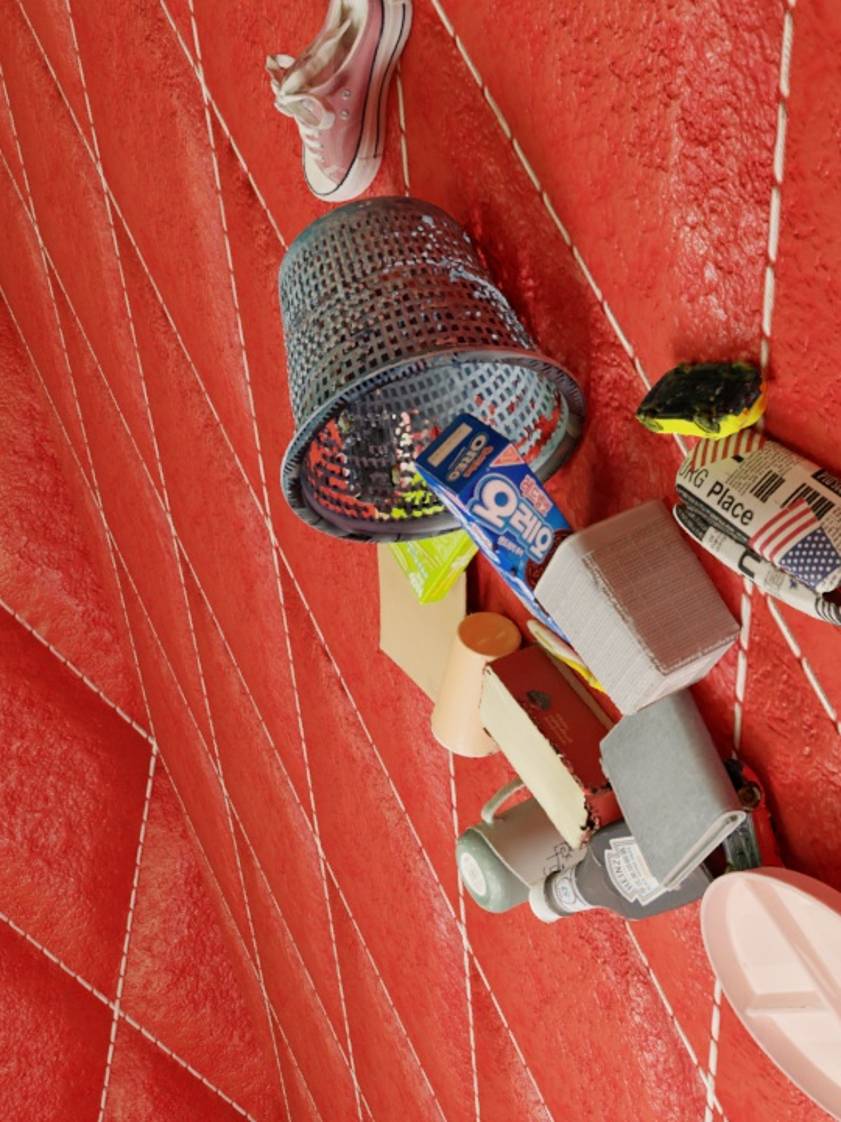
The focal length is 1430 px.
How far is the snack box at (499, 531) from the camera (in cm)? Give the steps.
Edges: (418, 454), (567, 638)
Physical span ≈ 17.2 cm
Span in pixels = √((567 - 418)² + (638 - 454)²) = 237 px
Depth = focal length × physical span / span in pixels = 1430 × 17.2 / 237 = 103.8 cm
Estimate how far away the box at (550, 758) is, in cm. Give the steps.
Edges: (501, 657), (620, 821)
Physical span ≈ 17.1 cm
Span in pixels = √((620 - 501)² + (821 - 657)²) = 203 px
Depth = focal length × physical span / span in pixels = 1430 × 17.1 / 203 = 120.5 cm
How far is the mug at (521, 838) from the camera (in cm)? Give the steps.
Edges: (463, 887), (547, 815)
Physical span ≈ 10.0 cm
Span in pixels = √((547 - 463)² + (887 - 815)²) = 111 px
Depth = focal length × physical span / span in pixels = 1430 × 10.0 / 111 = 128.8 cm
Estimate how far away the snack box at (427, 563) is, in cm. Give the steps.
Edges: (408, 580), (475, 543)
Physical span ≈ 6.8 cm
Span in pixels = √((475 - 408)² + (580 - 543)²) = 77 px
Depth = focal length × physical span / span in pixels = 1430 × 6.8 / 77 = 126.3 cm
